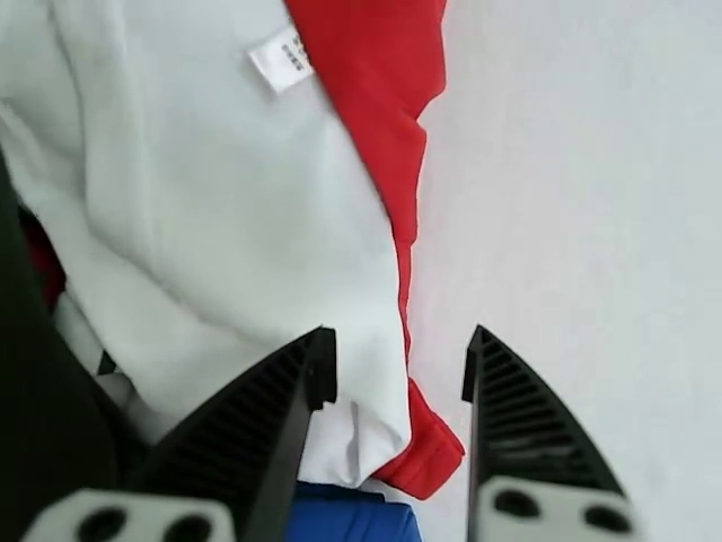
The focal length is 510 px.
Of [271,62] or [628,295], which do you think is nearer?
[271,62]

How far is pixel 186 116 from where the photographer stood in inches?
5.86

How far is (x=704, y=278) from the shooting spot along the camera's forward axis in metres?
0.19

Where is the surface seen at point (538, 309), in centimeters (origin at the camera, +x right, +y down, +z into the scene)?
(6.9, 1.5, 19.8)

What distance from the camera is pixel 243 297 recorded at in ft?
0.48

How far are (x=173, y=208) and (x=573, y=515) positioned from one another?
123 millimetres

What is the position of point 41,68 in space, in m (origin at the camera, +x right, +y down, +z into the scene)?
(-0.094, -0.060, 0.151)

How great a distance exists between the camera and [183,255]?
0.14m

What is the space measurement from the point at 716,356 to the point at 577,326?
0.06m

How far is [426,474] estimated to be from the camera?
188 millimetres

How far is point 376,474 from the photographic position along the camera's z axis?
191 mm

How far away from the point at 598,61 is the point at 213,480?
0.18 m

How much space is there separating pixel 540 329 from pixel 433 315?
0.138 feet

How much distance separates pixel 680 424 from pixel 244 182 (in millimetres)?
192

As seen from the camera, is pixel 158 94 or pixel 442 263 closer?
pixel 158 94

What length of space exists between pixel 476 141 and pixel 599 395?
0.365 ft

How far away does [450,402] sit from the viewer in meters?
0.21

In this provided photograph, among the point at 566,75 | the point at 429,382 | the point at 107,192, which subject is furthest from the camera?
the point at 429,382

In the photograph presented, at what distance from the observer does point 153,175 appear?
0.15 m

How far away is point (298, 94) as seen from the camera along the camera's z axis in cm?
15.3

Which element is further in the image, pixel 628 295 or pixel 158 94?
pixel 628 295

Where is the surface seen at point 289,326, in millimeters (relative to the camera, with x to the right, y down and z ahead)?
(-21, 16, 149)

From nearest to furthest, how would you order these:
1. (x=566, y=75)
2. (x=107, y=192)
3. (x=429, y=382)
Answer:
(x=107, y=192) < (x=566, y=75) < (x=429, y=382)
